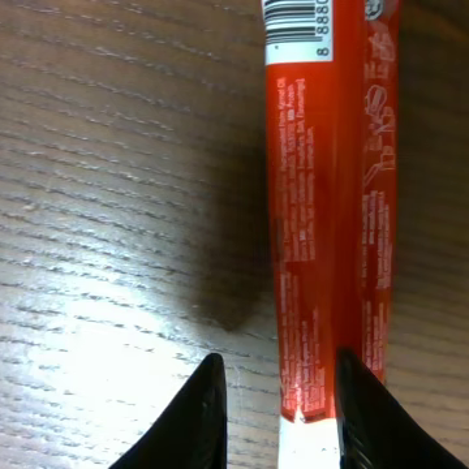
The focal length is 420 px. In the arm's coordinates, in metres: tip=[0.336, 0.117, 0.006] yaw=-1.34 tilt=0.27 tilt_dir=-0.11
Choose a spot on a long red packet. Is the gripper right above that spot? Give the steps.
Long red packet: at (327, 196)
Going straight down, the gripper lands at: (263, 353)
Offset right in the picture ≈ 0.011 m
Offset up in the picture ≈ 0.044 m
Picture right, in the arm's axes = (cos(yaw), sin(yaw)) = (cos(-1.34), sin(-1.34)) = (0.229, -0.973)
Picture up, in the arm's axes = (-sin(yaw), cos(yaw)) = (0.973, 0.229)
Move = offset right × picture right + offset up × picture up = 0.011 × (0.229, -0.973) + 0.044 × (0.973, 0.229) = (0.045, -0.001) m
Goal = tip + move = (0.336, 0.117) + (0.045, -0.001) = (0.381, 0.116) m
Distance to move = √(0.045² + (-0.001)²) = 0.045 m
Lined up (within 0.02 m)? 0.045 ≥ 0.02, so no
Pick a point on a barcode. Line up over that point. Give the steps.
Barcode: at (300, 30)
Going straight down, the gripper lands at: (263, 353)
Offset right in the picture ≈ 0.005 m
Offset up in the picture ≈ 0.076 m
Picture right, in the arm's axes = (cos(yaw), sin(yaw)) = (cos(-1.34), sin(-1.34)) = (0.229, -0.973)
Picture up, in the arm's axes = (-sin(yaw), cos(yaw)) = (0.973, 0.229)
Move = offset right × picture right + offset up × picture up = 0.005 × (0.229, -0.973) + 0.076 × (0.973, 0.229) = (0.075, 0.013) m
Goal = tip + move = (0.336, 0.117) + (0.075, 0.013) = (0.411, 0.130) m
Distance to move = √(0.075² + 0.013²) = 0.076 m
Lined up to begin with (within 0.02 m)? 0.076 ≥ 0.02, so no
